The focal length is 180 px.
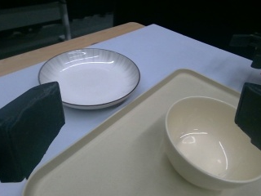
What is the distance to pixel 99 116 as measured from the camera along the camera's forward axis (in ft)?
0.964

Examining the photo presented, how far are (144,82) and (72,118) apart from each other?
6.50 inches

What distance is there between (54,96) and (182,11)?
1.092 m

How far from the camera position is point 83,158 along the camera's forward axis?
234mm

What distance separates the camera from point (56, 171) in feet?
0.715

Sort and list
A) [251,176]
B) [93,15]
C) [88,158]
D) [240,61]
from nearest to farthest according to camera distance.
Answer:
1. [251,176]
2. [88,158]
3. [240,61]
4. [93,15]

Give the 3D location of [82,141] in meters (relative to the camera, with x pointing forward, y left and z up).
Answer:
(0.243, 0.065, -0.059)

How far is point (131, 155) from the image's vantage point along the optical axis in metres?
0.242

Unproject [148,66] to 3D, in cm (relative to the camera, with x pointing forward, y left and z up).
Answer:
(42.3, -4.2, 7.5)

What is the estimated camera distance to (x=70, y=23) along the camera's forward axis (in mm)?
2309

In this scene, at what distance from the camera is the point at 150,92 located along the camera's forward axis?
0.336 metres

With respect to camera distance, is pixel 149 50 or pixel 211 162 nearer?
pixel 211 162

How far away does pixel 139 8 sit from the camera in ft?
3.989

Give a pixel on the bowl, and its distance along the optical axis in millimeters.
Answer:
(209,143), 265 millimeters

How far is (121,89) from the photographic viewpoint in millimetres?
337

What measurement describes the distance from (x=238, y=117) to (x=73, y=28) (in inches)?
95.32

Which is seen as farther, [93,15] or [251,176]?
[93,15]

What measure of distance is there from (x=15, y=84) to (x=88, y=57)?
14.8cm
